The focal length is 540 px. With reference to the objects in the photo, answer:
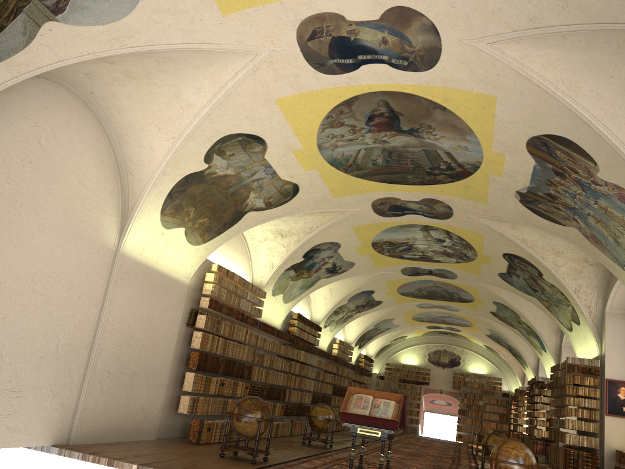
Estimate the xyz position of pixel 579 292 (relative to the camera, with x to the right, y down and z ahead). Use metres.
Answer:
(7.89, 1.40, 15.98)

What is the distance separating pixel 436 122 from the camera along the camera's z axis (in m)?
11.2

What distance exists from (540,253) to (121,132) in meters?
11.9

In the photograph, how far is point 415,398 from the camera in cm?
4007

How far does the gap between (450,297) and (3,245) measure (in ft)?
73.3

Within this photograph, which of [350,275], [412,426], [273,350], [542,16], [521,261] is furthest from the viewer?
[412,426]

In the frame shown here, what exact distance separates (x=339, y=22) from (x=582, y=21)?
3.59 m

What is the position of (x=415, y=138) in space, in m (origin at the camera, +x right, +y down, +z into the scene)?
(2.31, -2.39, 12.10)

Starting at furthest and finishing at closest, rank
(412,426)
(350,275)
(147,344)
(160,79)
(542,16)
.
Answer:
(412,426), (350,275), (147,344), (160,79), (542,16)

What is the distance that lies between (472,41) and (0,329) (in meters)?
9.04

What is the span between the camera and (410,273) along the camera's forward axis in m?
24.0

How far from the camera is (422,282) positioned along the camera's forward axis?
25502 mm

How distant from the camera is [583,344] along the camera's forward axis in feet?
57.3

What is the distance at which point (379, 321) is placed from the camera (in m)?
33.3

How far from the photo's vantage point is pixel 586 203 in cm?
1110

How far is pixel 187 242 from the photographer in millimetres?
13950

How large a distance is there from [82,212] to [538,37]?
8732mm

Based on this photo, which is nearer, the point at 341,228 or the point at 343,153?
the point at 343,153

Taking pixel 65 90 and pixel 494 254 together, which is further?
pixel 494 254

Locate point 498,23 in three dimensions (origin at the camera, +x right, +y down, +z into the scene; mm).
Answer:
(2708, -3220, 7859)

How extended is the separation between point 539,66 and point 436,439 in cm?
3179

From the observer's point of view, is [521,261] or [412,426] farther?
[412,426]

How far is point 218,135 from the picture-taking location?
11.5 m
